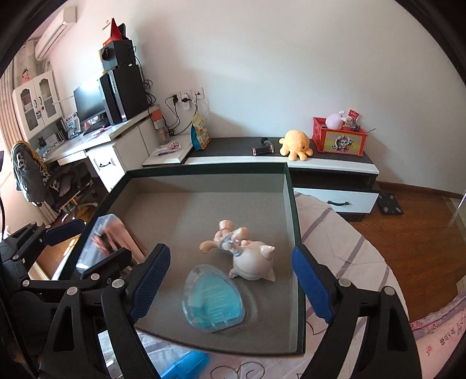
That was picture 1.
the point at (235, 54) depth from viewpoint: 84.1 centimetres
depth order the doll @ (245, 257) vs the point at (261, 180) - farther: the point at (261, 180)
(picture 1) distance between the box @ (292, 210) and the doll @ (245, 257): 7.3 centimetres
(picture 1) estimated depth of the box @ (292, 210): 18.6 centimetres
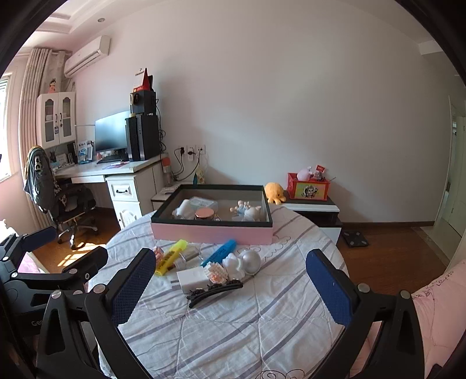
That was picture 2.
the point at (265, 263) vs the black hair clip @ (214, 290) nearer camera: the black hair clip @ (214, 290)
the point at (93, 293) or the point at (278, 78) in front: the point at (93, 293)
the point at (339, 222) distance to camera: 124.8 centimetres
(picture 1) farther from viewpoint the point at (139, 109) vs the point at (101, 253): the point at (139, 109)
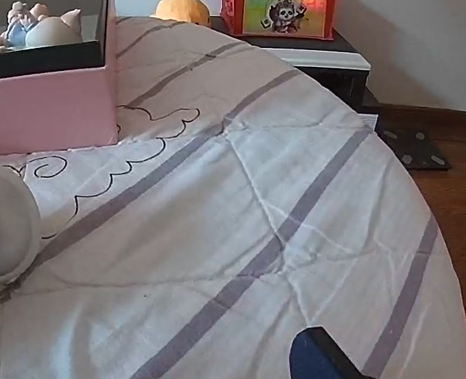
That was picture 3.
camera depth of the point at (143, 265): 16.0 centimetres
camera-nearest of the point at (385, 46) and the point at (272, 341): the point at (272, 341)
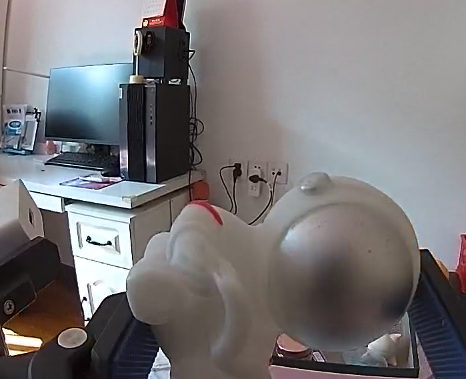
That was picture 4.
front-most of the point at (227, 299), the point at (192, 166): the point at (227, 299)
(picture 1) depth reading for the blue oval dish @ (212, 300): 16.3 centimetres
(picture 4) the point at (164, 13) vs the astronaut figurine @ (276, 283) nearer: the astronaut figurine @ (276, 283)
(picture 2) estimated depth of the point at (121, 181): 112.9 centimetres
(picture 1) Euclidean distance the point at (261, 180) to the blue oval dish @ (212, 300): 18.1 centimetres
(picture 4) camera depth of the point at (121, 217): 132.9 centimetres
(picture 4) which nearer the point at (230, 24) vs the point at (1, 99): the point at (230, 24)
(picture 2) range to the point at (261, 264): 32.9 centimetres
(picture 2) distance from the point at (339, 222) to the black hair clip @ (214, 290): 135.2 centimetres
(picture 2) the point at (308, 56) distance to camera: 108.3 centimetres
